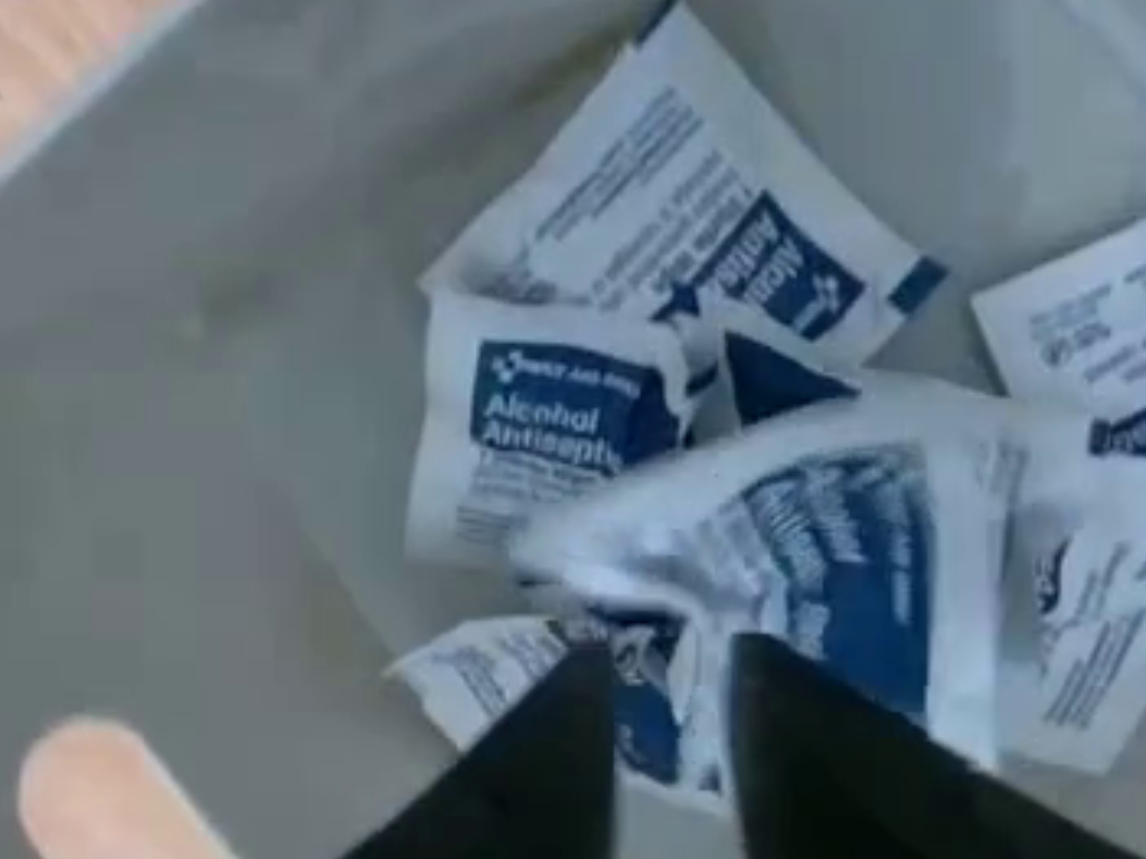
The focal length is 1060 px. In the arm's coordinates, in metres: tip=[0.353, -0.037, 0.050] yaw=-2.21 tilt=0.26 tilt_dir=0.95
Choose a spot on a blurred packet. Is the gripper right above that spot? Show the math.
Blurred packet: pixel (827, 524)
Where the gripper would land: (704, 571)
Offset right in the picture: about 0.015 m
Offset up in the picture: about 0.007 m
Picture right, in the arm's axes = (cos(yaw), sin(yaw)) = (cos(-2.21), sin(-2.21)) = (-0.597, -0.803)
Picture up, in the arm's axes = (-sin(yaw), cos(yaw)) = (0.803, -0.597)
Move = offset right * picture right + offset up * picture up = 0.015 * (-0.597, -0.803) + 0.007 * (0.803, -0.597) = (-0.003, -0.016) m
Target = tip + move = (0.353, -0.037) + (-0.003, -0.016) = (0.350, -0.053) m
Distance to move = sqrt((-0.003)^2 + (-0.016)^2) = 0.016 m
Lined up (within 0.02 m)? 0.016 < 0.02, so yes
